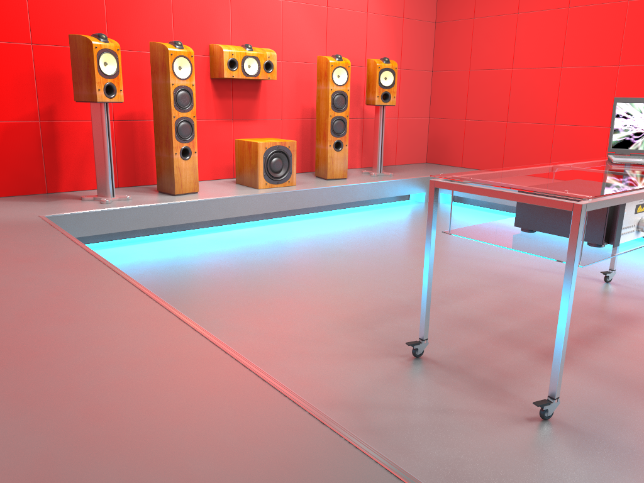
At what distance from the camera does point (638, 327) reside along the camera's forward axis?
7.98 feet

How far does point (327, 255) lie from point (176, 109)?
4.86 ft

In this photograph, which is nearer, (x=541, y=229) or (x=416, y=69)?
(x=541, y=229)

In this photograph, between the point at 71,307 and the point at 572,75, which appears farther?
the point at 572,75

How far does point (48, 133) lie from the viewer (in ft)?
12.7

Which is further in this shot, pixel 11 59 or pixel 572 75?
pixel 572 75

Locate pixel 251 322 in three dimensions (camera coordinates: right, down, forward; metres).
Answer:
(-0.30, 0.35, 2.41)

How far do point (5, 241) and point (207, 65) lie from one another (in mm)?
2377

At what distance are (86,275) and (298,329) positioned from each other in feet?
2.86

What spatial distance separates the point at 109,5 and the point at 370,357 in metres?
3.26

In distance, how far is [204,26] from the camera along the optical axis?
14.4 feet

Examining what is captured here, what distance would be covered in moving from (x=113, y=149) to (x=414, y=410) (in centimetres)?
327

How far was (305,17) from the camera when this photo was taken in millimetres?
4962

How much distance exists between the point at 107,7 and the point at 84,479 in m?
3.73

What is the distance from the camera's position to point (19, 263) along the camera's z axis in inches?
91.5

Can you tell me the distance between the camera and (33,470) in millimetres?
1056

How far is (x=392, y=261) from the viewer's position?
3346 millimetres

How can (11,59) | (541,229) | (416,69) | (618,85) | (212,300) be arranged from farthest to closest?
(416,69)
(618,85)
(11,59)
(212,300)
(541,229)

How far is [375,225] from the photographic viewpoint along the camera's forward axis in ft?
14.1

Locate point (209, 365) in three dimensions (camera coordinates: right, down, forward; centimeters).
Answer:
(-30, 33, 148)

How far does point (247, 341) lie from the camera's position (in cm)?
222

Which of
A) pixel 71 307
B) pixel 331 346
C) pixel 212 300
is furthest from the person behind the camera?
pixel 212 300

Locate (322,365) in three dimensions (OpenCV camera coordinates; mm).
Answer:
(3, 453, 2032)
